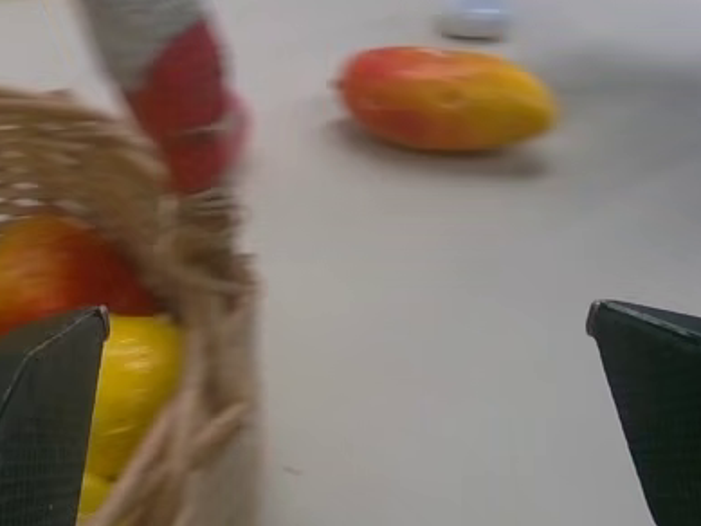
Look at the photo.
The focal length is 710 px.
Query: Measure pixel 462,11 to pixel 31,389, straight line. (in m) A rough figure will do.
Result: Approximately 0.46 meters.
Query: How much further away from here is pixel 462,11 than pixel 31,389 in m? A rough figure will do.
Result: About 0.41 meters.
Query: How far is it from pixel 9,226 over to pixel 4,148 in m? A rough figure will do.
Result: They're about 0.03 meters apart.
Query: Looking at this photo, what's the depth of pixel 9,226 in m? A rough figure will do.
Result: Somewhere near 0.24 meters.
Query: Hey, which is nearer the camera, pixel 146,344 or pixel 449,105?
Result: Pixel 146,344, by the look of it.
